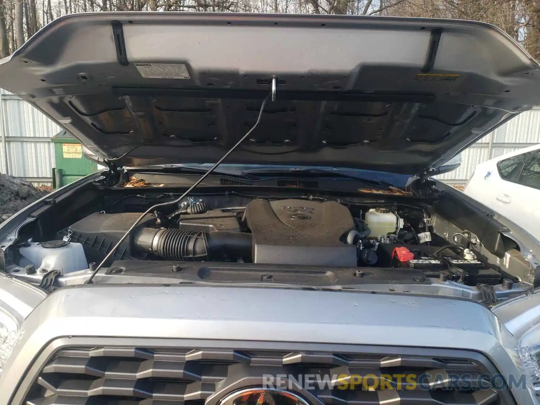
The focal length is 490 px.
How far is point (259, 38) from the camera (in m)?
1.244
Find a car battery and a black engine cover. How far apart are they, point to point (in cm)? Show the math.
Car battery: at (464, 262), depth ≈ 144.0 cm
Black engine cover: at (300, 232), depth ≈ 147.4 cm
Gap in the image plane ≈ 48.3 cm
Depth gap = 147.4 - 144.0 = 3.4 cm
Straight-line distance = √(gap in the image plane² + depth gap²) = √(48.3² + 3.4²) = 48.4 cm
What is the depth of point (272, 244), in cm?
140.0
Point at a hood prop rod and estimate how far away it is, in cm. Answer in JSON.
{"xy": [185, 194], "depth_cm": 133.7}
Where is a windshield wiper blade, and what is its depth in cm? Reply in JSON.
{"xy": [312, 174], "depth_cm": 199.1}
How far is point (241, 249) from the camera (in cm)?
151.1
